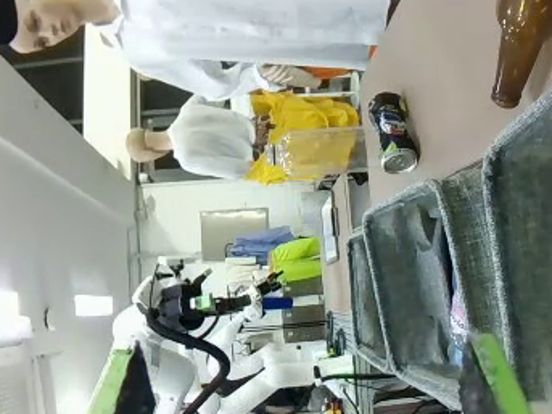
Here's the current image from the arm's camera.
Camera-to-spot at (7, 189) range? 3.17 m
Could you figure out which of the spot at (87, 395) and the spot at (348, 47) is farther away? the spot at (87, 395)
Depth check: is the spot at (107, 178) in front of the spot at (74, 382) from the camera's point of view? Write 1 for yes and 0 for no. 0
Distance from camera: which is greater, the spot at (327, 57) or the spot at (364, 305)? the spot at (327, 57)
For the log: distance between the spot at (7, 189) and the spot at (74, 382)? 1.41 m
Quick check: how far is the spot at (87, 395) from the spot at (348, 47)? 3.43 m
